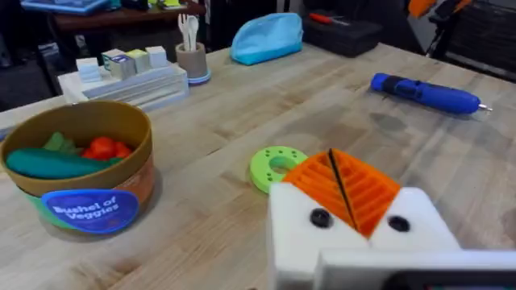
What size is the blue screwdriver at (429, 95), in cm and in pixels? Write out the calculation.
True span ≈ 25.3 cm
Edges: (370, 83), (491, 109)
Span in pixels = sqrt((491 - 370)^2 + (109 - 83)^2) = 124 px
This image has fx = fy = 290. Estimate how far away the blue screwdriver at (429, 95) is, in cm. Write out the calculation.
Depth = focal length * true span / span in pixels = 290 * 25.3 / 124 = 59.2 cm
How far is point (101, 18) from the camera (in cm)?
126.8
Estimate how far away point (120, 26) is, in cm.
132.3
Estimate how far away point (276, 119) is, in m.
0.529
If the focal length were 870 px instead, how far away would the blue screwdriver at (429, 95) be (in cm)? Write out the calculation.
Depth = focal length * true span / span in pixels = 870 * 25.3 / 124 = 177.5 cm
